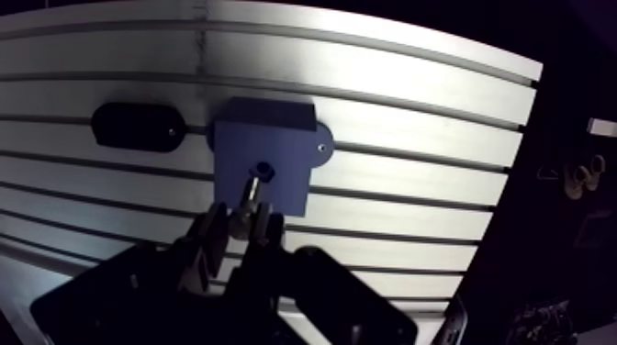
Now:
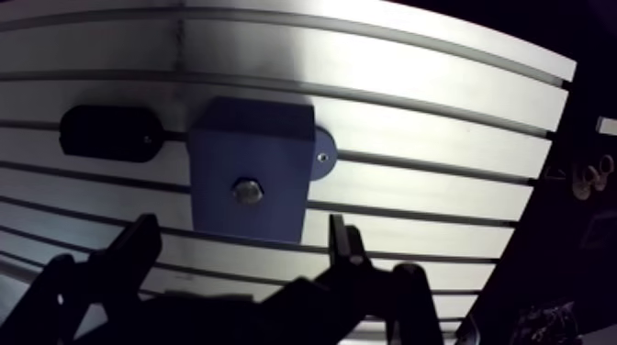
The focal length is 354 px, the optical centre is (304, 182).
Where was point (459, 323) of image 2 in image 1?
[447, 303]
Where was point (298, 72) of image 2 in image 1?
[302, 75]
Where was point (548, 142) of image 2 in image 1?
[519, 135]
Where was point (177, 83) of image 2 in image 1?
[199, 84]
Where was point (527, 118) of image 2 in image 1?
[499, 114]
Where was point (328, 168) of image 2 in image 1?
[326, 157]
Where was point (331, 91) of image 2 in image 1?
[330, 92]
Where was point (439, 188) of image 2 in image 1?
[422, 175]
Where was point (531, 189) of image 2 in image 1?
[506, 176]
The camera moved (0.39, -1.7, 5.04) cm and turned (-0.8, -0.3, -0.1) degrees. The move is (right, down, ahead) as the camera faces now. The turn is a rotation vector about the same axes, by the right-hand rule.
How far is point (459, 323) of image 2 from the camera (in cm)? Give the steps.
Match in image 1: (447, 303)
Lens distortion: too large to triangulate
Depth by eye ≈ 39.3 cm
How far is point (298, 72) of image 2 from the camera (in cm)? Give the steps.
Match in image 1: (302, 75)
Lens distortion: small
With the camera's turn undone = (302, 75) rotated by (0.8, 0.3, 0.1) degrees = (304, 70)
Parallax in x = 304 - 298 = 6 px, too small to triangulate
Depth by eye ≈ 24.6 cm
